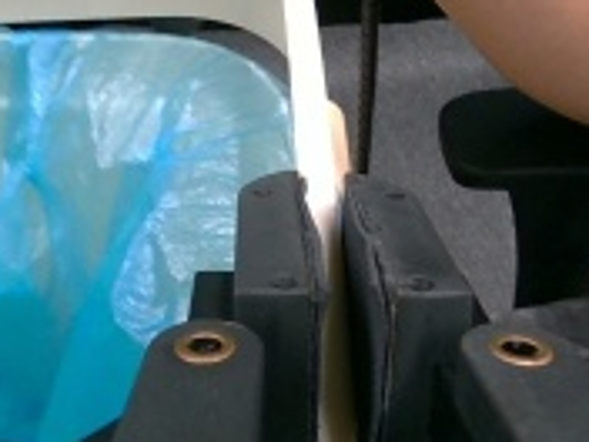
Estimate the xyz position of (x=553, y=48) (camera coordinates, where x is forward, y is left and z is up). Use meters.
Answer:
(0.393, -0.139, 0.093)

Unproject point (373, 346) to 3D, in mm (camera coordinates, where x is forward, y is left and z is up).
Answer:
(83, -9, -14)

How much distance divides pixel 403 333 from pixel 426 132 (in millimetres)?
1375

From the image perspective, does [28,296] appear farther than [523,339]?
Yes

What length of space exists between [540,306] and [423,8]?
97.9cm

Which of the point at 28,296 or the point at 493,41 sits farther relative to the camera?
the point at 493,41

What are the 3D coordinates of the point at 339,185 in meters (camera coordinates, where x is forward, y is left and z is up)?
(0.115, -0.007, 0.006)

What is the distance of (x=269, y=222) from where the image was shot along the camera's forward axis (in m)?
0.094

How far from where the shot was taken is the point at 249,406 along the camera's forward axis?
0.206 feet

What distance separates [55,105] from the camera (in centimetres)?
19.6

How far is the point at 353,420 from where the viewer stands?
0.094 meters

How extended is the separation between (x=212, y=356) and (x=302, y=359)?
1.4 centimetres

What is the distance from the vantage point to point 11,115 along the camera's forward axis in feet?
0.650

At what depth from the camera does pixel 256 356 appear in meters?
0.069

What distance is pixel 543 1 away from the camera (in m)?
0.373

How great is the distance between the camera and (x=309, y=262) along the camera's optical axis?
0.086 meters

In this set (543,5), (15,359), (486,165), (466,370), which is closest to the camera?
(466,370)

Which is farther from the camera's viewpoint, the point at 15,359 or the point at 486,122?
the point at 486,122

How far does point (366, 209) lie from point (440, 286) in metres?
0.021

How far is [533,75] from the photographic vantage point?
413 millimetres

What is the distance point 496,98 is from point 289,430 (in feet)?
1.601

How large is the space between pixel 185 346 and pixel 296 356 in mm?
14

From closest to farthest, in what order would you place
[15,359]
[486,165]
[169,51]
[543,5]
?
[169,51] → [15,359] → [543,5] → [486,165]
